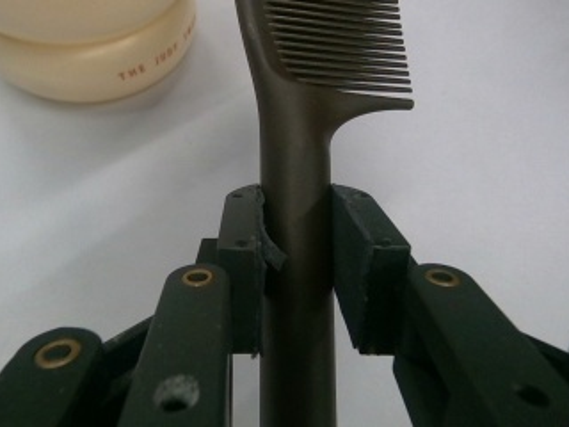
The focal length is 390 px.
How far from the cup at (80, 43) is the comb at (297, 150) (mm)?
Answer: 115 mm
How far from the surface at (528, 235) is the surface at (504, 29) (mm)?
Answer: 147 mm
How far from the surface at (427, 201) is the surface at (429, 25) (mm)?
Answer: 128 mm
